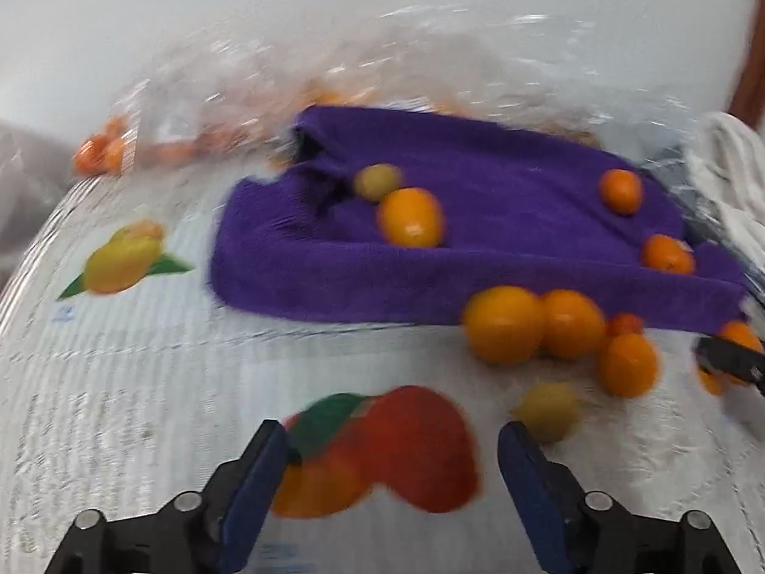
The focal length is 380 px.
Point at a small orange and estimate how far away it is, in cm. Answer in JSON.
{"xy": [502, 318], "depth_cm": 14.7}
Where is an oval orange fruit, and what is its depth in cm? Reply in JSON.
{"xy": [573, 321], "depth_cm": 15.3}
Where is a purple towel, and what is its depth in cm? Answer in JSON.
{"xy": [299, 249], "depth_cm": 14.1}
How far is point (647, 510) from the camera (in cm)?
11.9
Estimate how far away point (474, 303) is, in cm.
15.6
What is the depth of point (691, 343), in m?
0.194
